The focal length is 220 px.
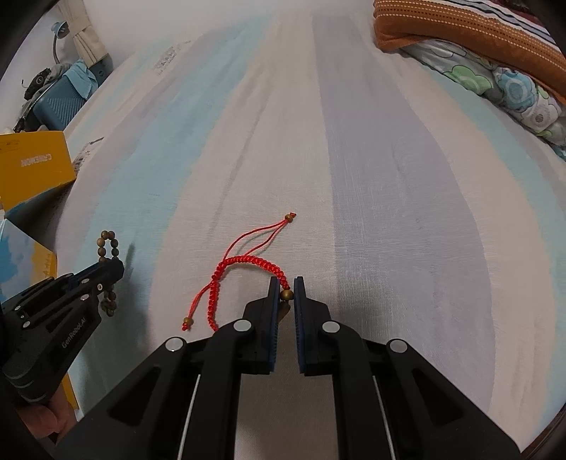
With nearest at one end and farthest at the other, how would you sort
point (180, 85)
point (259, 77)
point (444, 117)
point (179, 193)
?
point (179, 193)
point (444, 117)
point (259, 77)
point (180, 85)

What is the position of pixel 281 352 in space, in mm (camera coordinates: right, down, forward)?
(-5, 82, 129)

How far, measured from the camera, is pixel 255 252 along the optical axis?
16.4cm

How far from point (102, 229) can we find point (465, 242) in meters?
0.39

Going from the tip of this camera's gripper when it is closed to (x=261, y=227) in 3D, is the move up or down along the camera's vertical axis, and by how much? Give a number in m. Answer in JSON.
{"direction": "up", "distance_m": 0.039}

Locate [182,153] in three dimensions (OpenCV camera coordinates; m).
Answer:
(-0.133, -0.097, 0.239)

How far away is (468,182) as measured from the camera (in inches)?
7.27

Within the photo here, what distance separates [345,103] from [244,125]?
147 millimetres

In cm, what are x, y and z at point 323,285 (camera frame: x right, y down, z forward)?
(2.5, 3.8, 14.9)

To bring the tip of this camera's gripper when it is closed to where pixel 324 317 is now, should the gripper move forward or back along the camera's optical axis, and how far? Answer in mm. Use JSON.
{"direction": "back", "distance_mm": 48}

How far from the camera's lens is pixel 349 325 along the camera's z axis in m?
0.13

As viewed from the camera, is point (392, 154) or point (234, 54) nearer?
point (392, 154)

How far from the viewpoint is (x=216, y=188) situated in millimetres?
201

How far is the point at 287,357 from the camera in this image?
0.13 m

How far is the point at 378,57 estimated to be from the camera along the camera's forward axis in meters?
0.39

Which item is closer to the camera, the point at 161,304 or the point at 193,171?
the point at 161,304

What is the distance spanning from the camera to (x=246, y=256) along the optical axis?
155 millimetres

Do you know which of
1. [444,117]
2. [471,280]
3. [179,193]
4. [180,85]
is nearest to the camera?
[471,280]

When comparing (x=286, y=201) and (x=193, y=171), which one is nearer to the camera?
(x=286, y=201)

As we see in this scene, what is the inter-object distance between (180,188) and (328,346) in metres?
0.21

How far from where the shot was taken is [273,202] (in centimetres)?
18.6

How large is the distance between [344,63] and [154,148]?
0.41 m

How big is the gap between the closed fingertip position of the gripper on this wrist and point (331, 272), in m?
0.04

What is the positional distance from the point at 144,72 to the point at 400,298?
3.126 ft

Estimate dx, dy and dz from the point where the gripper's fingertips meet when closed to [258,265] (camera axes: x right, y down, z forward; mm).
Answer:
(-23, -10, 29)

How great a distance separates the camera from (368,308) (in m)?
0.14

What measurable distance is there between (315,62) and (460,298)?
0.48 meters
